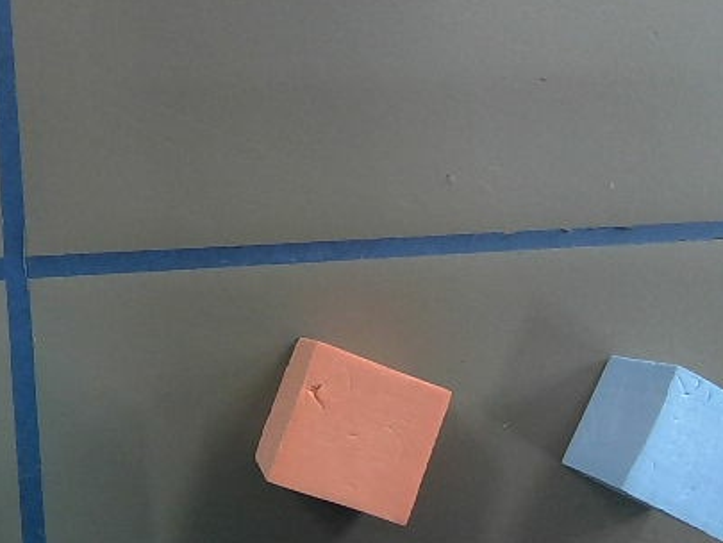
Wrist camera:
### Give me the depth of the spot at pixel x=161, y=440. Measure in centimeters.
37.9 cm

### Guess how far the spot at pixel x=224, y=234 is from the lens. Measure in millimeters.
388 mm

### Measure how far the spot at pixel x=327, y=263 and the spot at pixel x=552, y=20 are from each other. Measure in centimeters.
17.0 cm

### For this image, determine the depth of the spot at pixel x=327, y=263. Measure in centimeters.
39.9 cm

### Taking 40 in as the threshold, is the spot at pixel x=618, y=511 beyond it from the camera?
No

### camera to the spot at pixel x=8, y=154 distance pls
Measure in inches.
14.5 in

